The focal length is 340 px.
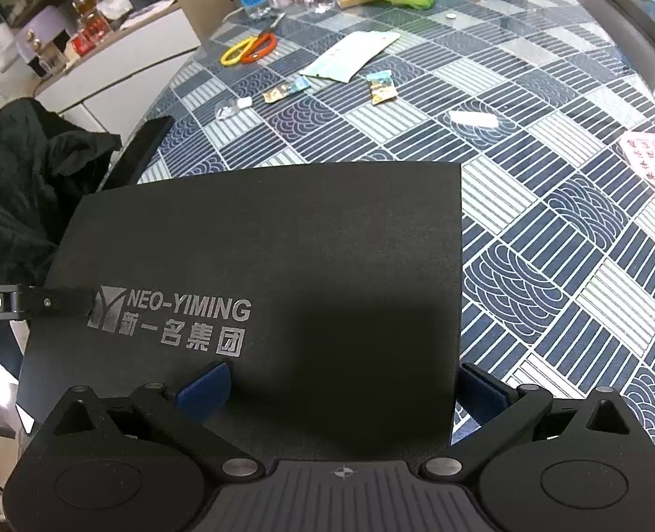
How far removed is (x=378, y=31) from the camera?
0.47 metres

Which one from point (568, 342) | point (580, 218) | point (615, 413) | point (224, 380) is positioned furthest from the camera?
point (580, 218)

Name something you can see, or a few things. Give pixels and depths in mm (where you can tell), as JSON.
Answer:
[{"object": "white eraser-like block", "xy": [472, 119], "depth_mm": 342}, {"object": "black box", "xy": [289, 242], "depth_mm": 157}, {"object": "dark garment", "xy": [20, 186]}]

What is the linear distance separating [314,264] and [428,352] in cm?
6.0

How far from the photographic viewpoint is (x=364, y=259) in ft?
0.47

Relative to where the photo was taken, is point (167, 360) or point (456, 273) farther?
point (167, 360)

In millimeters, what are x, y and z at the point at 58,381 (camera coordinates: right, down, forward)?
(-187, 76, 175)

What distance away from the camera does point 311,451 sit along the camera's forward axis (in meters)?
0.12

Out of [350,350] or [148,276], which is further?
[148,276]

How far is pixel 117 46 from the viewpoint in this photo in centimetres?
75.9

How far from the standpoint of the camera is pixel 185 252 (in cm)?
17.7

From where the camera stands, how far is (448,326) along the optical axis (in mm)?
122

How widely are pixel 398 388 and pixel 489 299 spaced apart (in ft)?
0.56

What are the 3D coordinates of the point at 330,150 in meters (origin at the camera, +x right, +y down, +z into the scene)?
(0.002, -0.127, 0.368)

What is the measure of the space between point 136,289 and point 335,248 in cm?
12.0

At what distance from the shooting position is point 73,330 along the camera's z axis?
7.36 inches

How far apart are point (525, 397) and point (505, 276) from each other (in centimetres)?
20.4

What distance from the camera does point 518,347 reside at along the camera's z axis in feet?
0.76
